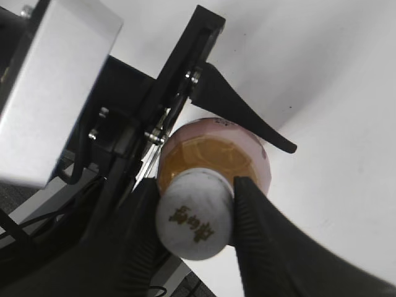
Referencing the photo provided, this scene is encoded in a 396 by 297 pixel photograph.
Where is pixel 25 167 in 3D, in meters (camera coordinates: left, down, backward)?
(0.062, 0.011, -0.110)

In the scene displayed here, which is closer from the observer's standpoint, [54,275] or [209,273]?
[54,275]

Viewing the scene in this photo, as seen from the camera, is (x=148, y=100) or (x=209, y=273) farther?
(x=209, y=273)

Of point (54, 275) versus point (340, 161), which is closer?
point (54, 275)

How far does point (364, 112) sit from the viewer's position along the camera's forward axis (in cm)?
29.5

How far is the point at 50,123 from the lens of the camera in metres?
0.11

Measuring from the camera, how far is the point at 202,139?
0.16 metres

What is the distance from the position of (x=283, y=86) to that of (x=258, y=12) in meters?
0.08

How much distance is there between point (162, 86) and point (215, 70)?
0.102ft

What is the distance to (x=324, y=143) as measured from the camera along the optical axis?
0.31m

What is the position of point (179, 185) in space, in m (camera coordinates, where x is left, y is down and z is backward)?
(0.008, 0.018, -0.115)

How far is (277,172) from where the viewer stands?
0.32 meters

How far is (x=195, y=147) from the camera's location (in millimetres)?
155

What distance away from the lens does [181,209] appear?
0.11 meters

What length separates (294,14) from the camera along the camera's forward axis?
0.963ft

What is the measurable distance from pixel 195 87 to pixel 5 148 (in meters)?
0.10

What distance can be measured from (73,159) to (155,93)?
6.4 centimetres
